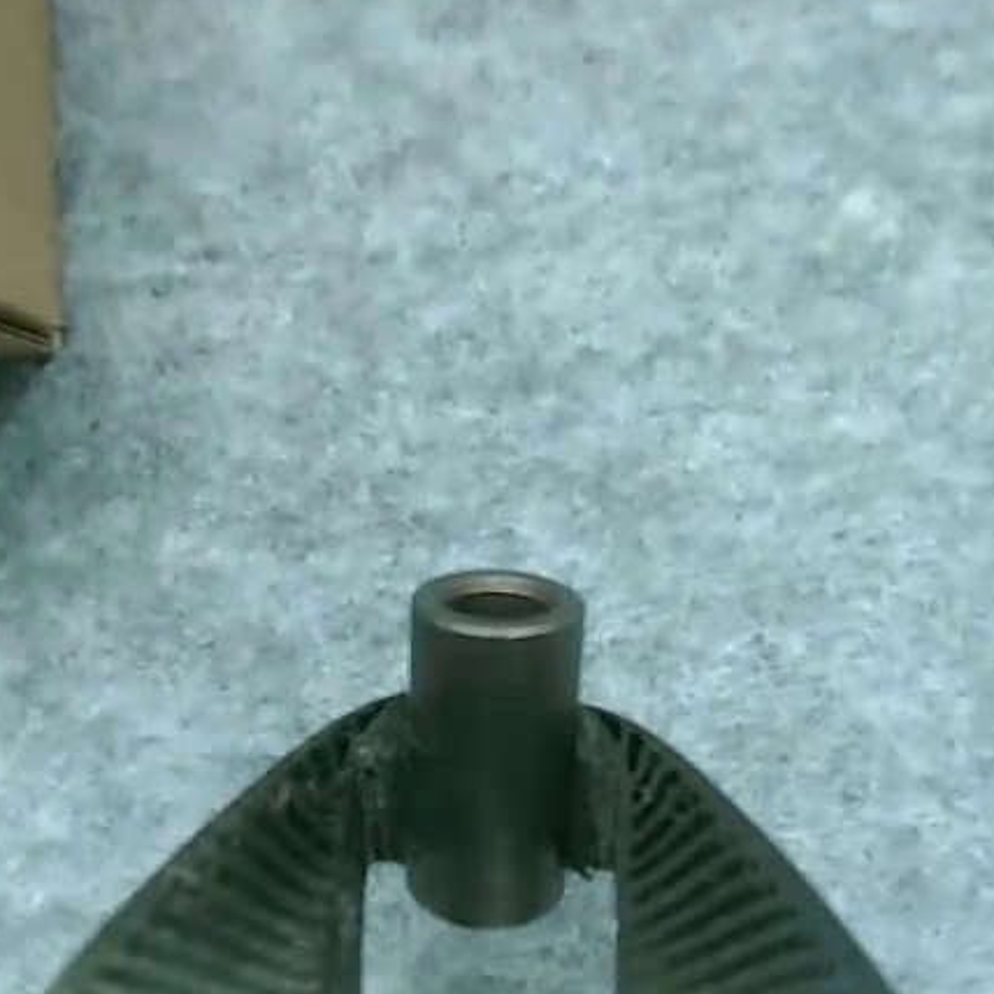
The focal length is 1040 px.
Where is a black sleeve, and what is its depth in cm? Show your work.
Location: (495, 670)
Edges: (479, 928), (494, 573)
Size in pixels = √((494 − 479)² + (928 − 573)²) = 355 px
Actual size ≈ 3.9 cm
Distance from the camera = focal length × actual size / size in pixels = 1040 × 3.9 / 355 = 11.4 cm
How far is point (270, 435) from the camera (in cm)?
15.2
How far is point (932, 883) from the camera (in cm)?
14.1
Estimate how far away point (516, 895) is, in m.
0.116
